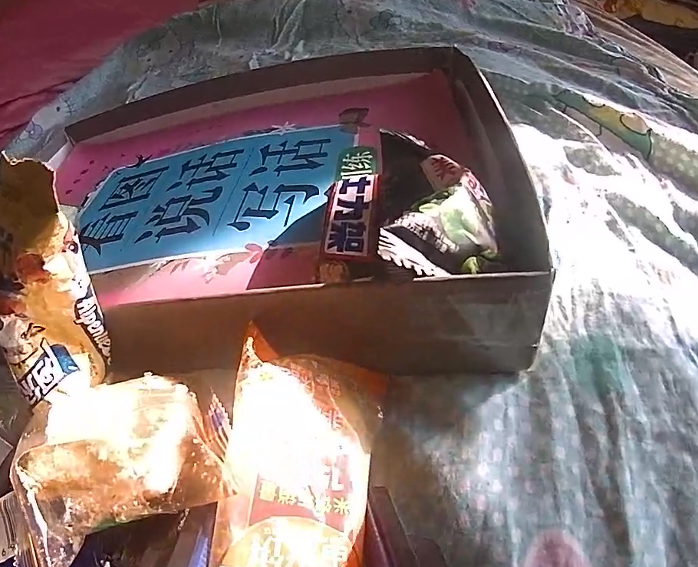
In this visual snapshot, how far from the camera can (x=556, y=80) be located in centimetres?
32.5

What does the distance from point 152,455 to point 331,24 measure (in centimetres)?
53.2

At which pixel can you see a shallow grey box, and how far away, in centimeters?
[324, 334], 13.2 centimeters

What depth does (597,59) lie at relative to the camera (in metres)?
0.377

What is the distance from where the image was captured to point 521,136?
0.790 ft

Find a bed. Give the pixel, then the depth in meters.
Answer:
(685, 317), 0.145 meters

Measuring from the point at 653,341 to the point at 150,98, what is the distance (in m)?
0.342

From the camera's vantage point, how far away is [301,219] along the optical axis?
0.199 m

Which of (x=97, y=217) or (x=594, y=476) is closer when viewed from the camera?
(x=594, y=476)

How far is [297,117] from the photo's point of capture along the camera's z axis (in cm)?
28.7

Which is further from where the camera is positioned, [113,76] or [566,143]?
[113,76]

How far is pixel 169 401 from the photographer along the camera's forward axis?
0.325 ft

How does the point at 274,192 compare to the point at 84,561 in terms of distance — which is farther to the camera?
the point at 274,192

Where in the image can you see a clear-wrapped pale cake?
[117,455]

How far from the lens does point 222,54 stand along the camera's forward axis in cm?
48.0

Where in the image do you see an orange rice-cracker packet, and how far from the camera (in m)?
[302, 512], 0.093 m

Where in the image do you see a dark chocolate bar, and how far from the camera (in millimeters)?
[352,218], 161 millimeters

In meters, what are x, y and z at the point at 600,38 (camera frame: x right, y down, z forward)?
(0.290, -0.295, 0.435)

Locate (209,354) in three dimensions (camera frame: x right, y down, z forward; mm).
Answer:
(-43, 22, 141)

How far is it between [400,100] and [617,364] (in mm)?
204

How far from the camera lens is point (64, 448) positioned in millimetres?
87

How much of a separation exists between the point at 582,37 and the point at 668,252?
0.422 m
